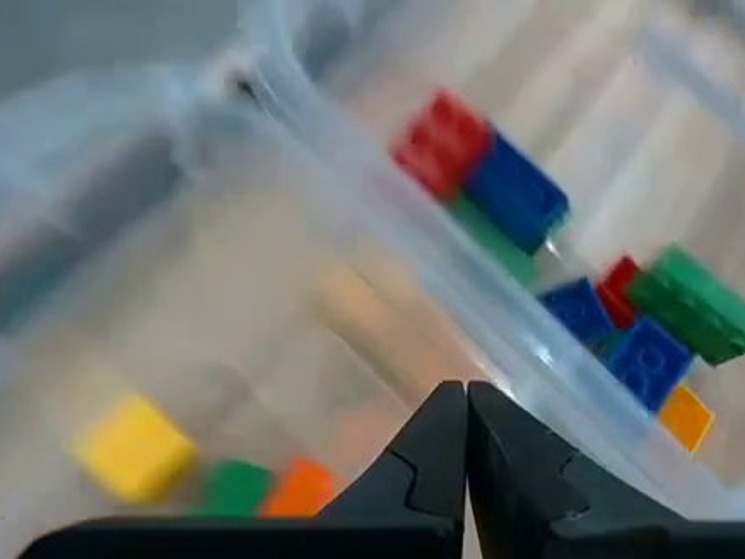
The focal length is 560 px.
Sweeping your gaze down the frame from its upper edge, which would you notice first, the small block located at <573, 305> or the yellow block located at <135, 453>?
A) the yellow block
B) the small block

B

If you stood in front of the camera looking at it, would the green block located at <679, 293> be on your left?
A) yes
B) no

A

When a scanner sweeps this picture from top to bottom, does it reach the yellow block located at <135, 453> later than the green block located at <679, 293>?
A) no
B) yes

B

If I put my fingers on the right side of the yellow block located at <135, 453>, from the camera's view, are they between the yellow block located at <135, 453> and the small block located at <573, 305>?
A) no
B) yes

B

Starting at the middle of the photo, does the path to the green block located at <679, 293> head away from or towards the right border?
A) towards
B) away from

A

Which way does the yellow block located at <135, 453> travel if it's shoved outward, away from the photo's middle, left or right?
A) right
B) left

B

